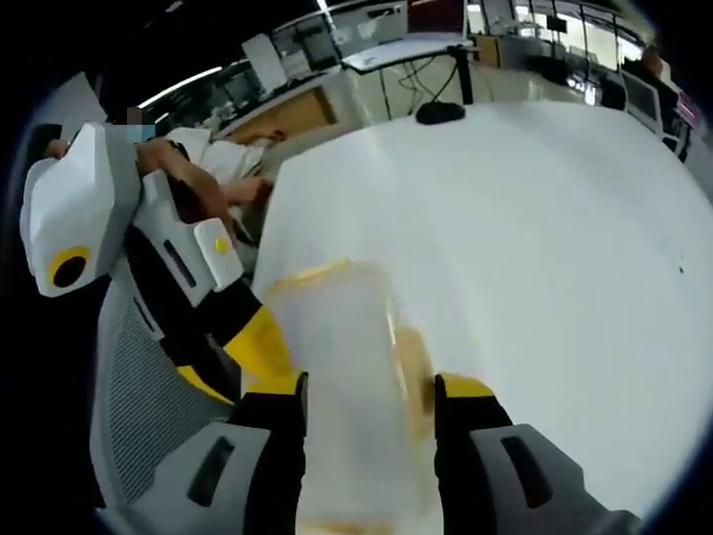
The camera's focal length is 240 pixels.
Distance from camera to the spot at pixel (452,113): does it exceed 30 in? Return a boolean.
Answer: false
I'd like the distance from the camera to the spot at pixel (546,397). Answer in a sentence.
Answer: From the lens, the spot at pixel (546,397) is about 0.123 m away.
